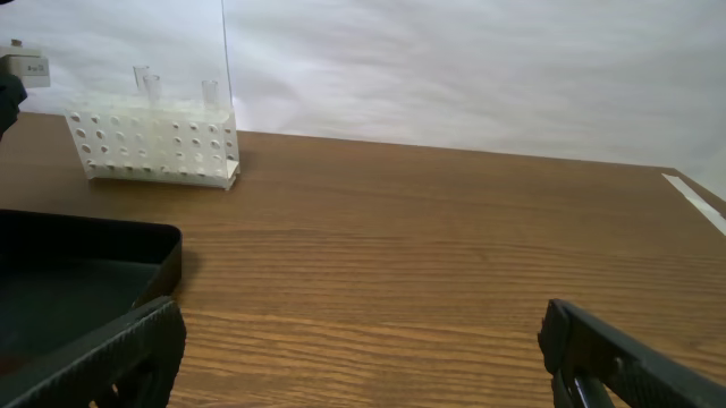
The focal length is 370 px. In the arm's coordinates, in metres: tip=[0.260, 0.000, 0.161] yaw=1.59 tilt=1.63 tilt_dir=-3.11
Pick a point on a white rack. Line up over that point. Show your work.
White rack: pixel (153, 144)
Where the gripper would land: below the picture
Error right in the picture ≈ -0.261 m
Error up in the picture ≈ 0.321 m
Picture right, in the arm's axes = (cos(yaw), sin(yaw)) = (cos(1.59), sin(1.59)) = (-0.019, 1.000)
Picture up, in the arm's axes = (-sin(yaw), cos(yaw)) = (-1.000, -0.019)
Move = error right × picture right + error up × picture up = -0.261 × (-0.019, 1.000) + 0.321 × (-1.000, -0.019) = (-0.316, -0.267) m
Target = tip + move = (0.260, 0.000) + (-0.316, -0.267) = (-0.056, -0.267) m
Distance to move = √((-0.316)² + (-0.267)²) = 0.414 m
Lined up already (within 0.02 m)? 0.414 ≥ 0.02, so no
